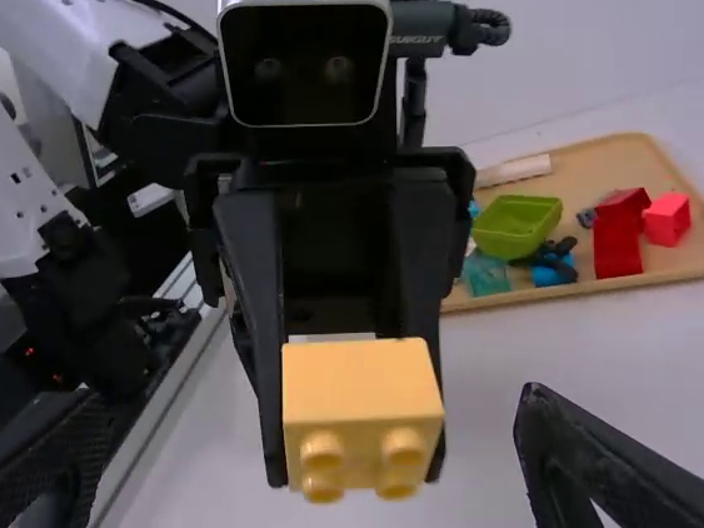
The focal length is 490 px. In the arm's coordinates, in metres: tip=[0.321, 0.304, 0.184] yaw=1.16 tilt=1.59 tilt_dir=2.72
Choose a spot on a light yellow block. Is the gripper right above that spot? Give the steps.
Light yellow block: at (363, 414)
Spot straight below the gripper: (316, 427)
Gap right in the picture ≈ 0.010 m
Gap up in the picture ≈ -0.001 m
Picture right, in the arm's axes = (cos(yaw), sin(yaw)) = (cos(1.16), sin(1.16)) = (0.399, 0.917)
Picture up, in the arm's axes = (-sin(yaw), cos(yaw)) = (-0.917, 0.399)
Move = gap right × picture right + gap up × picture up = 0.010 × (0.399, 0.917) + (-0.001) × (-0.917, 0.399) = (0.005, 0.009) m
Goal = tip + move = (0.321, 0.304) + (0.005, 0.009) = (0.326, 0.313) m
Length of the move = √(0.005² + 0.009²) = 0.010 m
Lined up (within 0.02 m)? 0.010 < 0.02, so yes
